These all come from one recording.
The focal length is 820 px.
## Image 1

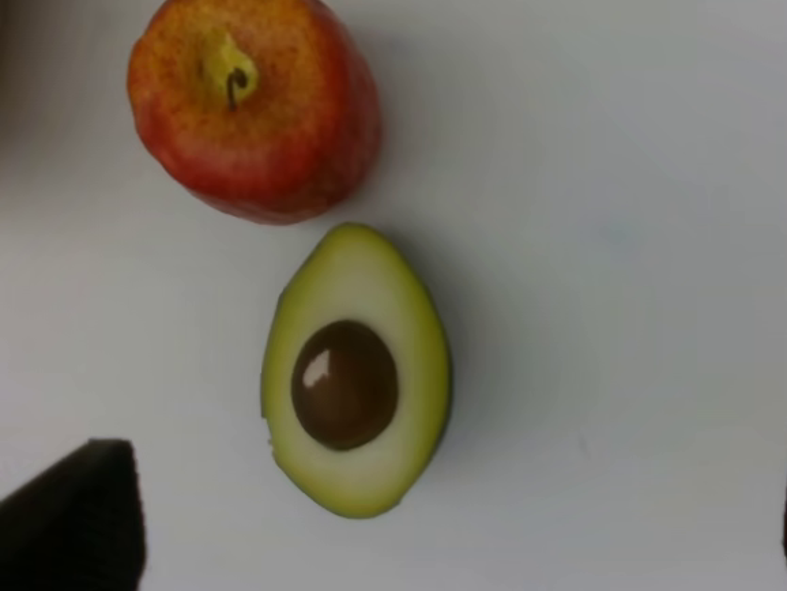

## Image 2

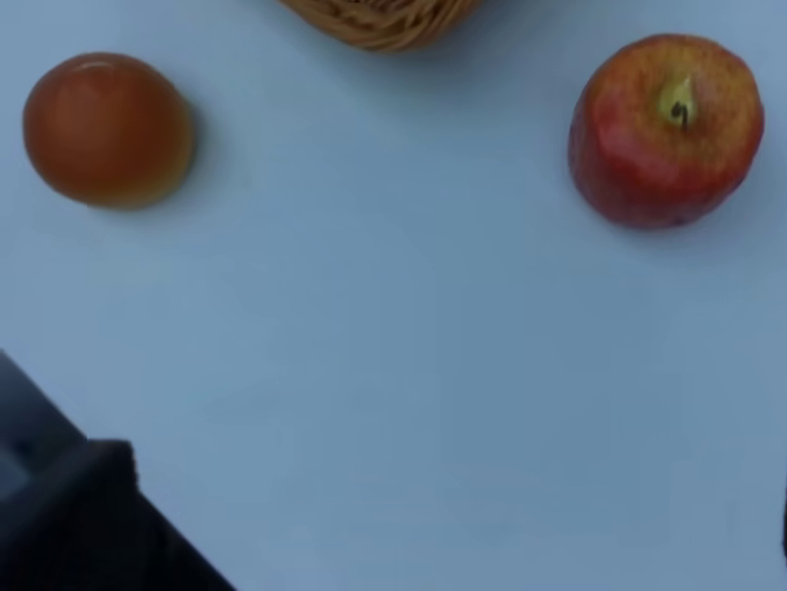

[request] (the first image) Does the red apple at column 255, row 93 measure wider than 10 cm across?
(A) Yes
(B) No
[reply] B
